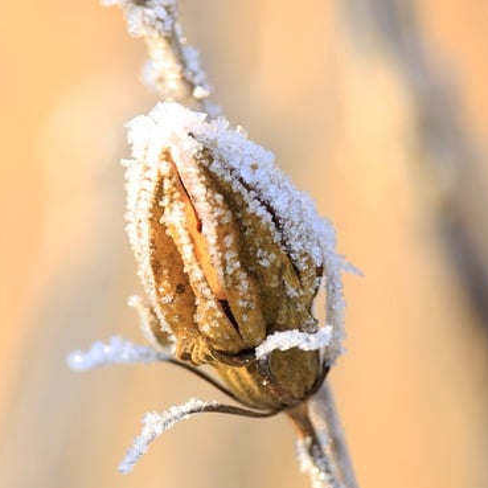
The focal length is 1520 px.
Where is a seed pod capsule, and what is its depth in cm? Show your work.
Position in the image: (226, 254)
Opposite edges: (160, 103), (290, 405)
Size in pixels = sqrt((290 - 160)^2 + (405 - 103)^2) = 329 px
Real size: about 1.9 cm
Distance from the camera = focal length * real size / size in pixels = 1520 * 1.9 / 329 = 8.8 cm
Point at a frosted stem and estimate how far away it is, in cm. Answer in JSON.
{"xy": [156, 17], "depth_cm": 8.9}
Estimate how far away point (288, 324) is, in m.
0.091
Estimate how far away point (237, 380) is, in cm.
9.3
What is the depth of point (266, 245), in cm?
8.8
